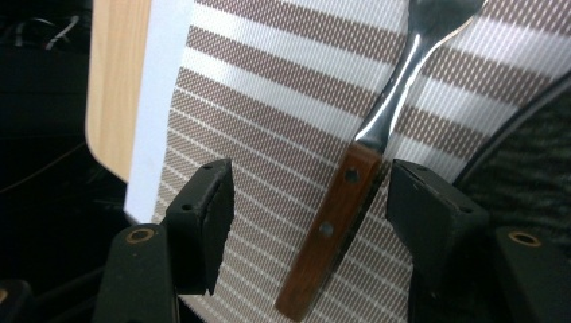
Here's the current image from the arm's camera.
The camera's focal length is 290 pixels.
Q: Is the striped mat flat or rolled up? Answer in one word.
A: Flat
Q: Roughly how far is the striped placemat seen at column 270, row 115 from the point seen at column 349, row 187 in the actual scene, in mm?
A: 64 millimeters.
Q: How far is the striped placemat seen at column 270, row 115 from where the picture was taken, in mm?
A: 146 millimeters.
Q: Could you estimate how far the point seen at column 349, row 187 is from the camera, in mm?
A: 99 millimeters.
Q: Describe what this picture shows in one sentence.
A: A metal utensil with a brown wooden handle lies on a brown and white striped mat, with black gripper fingers on either side of its handle.
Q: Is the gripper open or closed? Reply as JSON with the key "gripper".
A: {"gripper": "open"}
